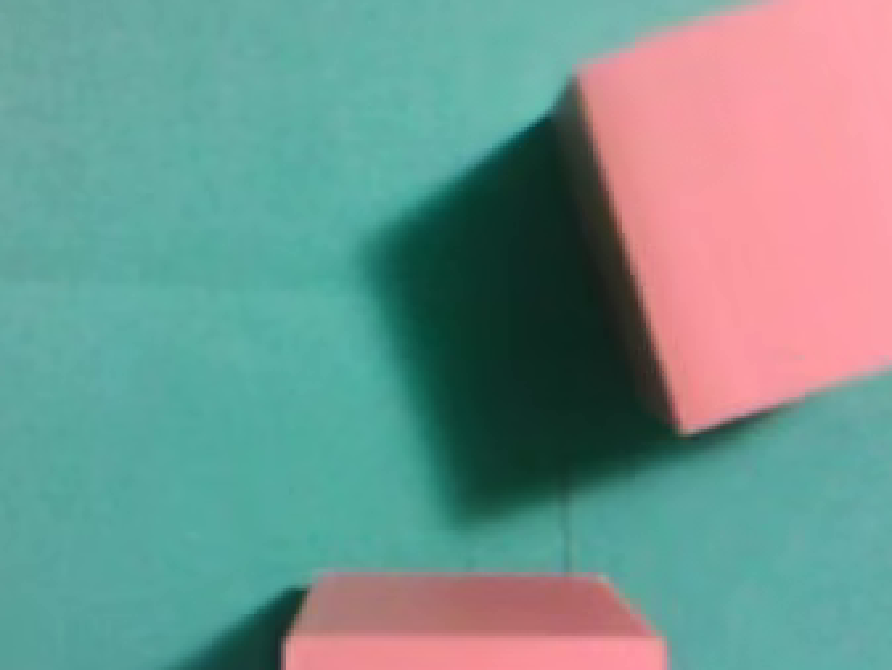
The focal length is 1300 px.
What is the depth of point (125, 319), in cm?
13.5
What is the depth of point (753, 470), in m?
0.137
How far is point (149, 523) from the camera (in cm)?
13.8
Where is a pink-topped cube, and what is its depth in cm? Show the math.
Position in the image: (792, 176)
Edge pixels: (746, 8), (865, 370)
Size in the image = sqrt((865 - 746)^2 + (370 - 8)^2) = 381 px
Real size: about 3.0 cm
Depth = focal length * real size / size in the image = 1300 * 3.0 / 381 = 10.2 cm
